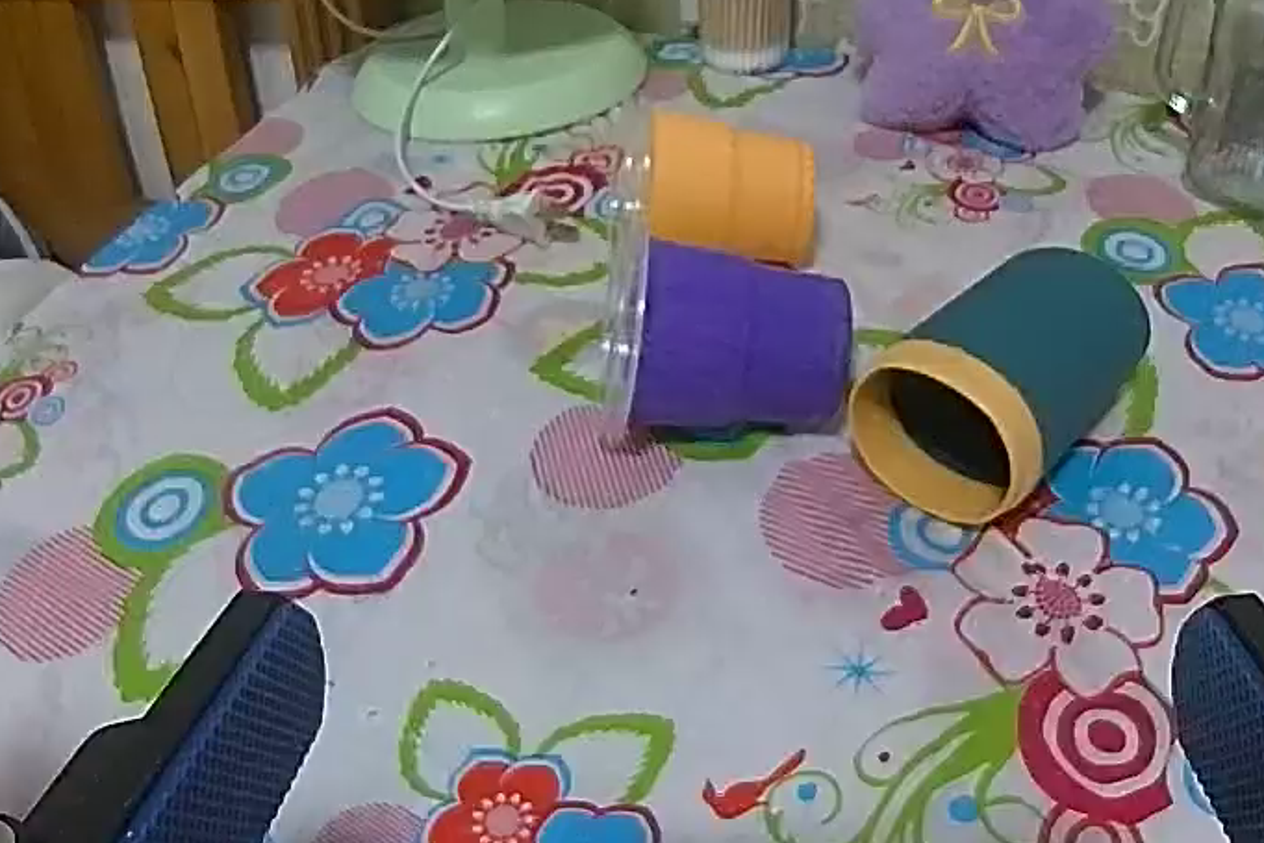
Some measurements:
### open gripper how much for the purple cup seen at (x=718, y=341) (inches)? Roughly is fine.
It measures about 2 in.

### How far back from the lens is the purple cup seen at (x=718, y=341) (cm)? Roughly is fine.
I'd say 37 cm.

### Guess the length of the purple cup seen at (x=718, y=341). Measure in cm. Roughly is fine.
That's around 8 cm.

